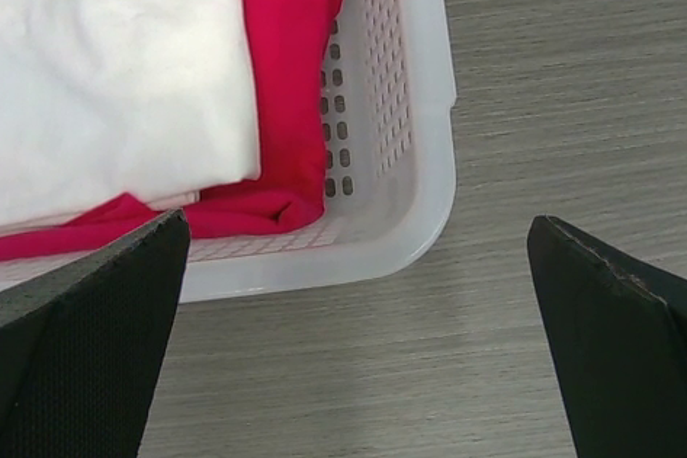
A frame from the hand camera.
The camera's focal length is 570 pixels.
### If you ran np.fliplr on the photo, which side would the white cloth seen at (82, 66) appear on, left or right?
right

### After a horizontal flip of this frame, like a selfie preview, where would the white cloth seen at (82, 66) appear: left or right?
right

